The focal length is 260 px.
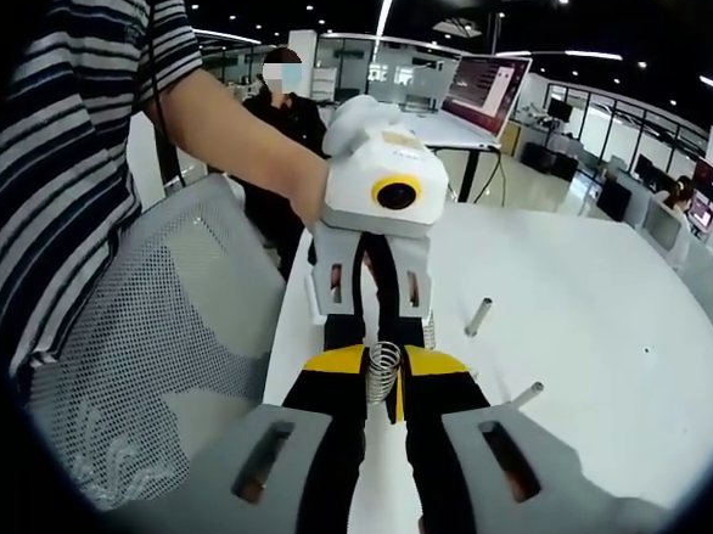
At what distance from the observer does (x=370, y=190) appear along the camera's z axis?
14.0cm

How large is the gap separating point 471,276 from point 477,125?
1.499 ft

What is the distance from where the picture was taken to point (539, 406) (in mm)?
212

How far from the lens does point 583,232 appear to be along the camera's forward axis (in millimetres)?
593

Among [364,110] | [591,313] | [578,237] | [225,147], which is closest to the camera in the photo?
[364,110]

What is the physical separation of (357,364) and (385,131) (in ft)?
0.406

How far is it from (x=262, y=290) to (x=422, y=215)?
0.233m

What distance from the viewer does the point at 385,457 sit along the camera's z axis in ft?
0.607

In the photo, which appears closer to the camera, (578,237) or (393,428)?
(393,428)

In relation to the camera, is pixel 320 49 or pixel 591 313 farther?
pixel 320 49

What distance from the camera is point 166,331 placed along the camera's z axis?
0.572ft

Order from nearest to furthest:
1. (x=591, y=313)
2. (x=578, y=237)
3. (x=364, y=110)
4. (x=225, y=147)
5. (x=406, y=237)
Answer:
(x=364, y=110) < (x=406, y=237) < (x=225, y=147) < (x=591, y=313) < (x=578, y=237)

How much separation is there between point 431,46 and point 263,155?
571.5cm

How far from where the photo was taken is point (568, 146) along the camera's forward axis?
10.574 feet

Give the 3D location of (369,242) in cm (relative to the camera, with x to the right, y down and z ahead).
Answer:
(0.9, -1.8, 18.9)

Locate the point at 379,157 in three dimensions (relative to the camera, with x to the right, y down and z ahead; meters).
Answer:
(0.011, -0.058, 0.128)

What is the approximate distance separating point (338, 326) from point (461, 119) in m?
0.757

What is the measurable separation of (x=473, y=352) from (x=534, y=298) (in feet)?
0.601

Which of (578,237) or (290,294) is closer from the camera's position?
(290,294)

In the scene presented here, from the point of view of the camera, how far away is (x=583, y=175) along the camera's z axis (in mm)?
3210

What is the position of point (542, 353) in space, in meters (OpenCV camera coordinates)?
(0.251, 0.127, 0.274)

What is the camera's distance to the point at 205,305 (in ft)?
0.732

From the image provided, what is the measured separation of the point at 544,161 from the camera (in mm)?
3469
